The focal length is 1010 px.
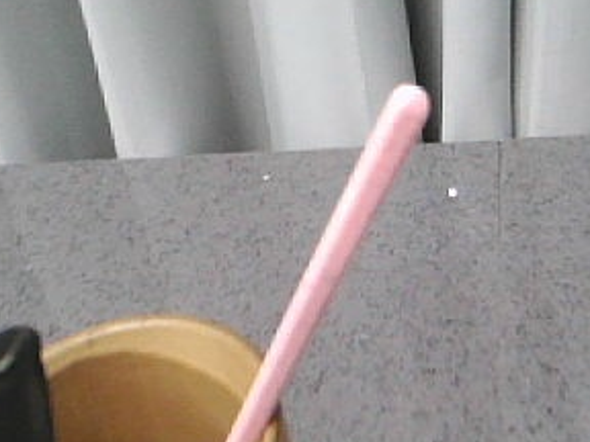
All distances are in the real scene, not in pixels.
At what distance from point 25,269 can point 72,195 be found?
0.218 ft

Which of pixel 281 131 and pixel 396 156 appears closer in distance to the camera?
pixel 396 156

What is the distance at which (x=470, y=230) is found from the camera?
0.505 m

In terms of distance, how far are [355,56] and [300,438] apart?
0.729ft

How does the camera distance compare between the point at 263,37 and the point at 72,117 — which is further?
the point at 72,117

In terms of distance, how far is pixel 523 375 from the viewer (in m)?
0.420

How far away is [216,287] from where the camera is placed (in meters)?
0.501

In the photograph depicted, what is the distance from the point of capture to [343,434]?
16.18 inches

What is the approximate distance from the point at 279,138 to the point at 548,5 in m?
0.185

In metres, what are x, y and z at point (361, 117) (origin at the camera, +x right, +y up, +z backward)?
(0.038, 0.059, -0.571)

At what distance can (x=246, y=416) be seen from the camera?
24.1cm

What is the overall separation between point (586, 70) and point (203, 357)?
34.6 centimetres

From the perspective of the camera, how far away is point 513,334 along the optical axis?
1.447ft

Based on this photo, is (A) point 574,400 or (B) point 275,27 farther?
(B) point 275,27

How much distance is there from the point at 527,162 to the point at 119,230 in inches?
8.83

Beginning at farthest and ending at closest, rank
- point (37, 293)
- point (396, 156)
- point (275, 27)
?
1. point (275, 27)
2. point (37, 293)
3. point (396, 156)

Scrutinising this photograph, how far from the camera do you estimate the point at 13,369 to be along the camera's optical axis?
0.104 m

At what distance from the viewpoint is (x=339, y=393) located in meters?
0.430

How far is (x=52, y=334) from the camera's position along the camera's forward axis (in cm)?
49.2

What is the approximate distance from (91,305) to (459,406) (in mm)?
192

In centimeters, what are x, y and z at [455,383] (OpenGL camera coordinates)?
(6.7, -6.7, -42.3)

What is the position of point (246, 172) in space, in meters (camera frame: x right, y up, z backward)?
(-0.028, 0.028, -0.584)

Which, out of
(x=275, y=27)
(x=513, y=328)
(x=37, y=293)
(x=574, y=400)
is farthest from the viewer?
(x=275, y=27)
